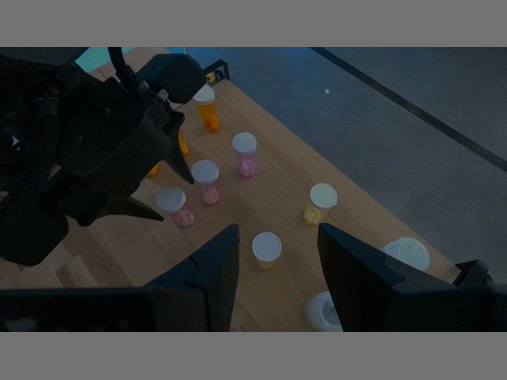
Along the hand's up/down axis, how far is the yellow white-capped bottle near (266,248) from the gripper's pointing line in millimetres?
Down: 74 mm.

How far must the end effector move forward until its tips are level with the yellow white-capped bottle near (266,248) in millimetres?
100 mm.

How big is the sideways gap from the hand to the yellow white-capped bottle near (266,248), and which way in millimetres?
Left: 4 mm.

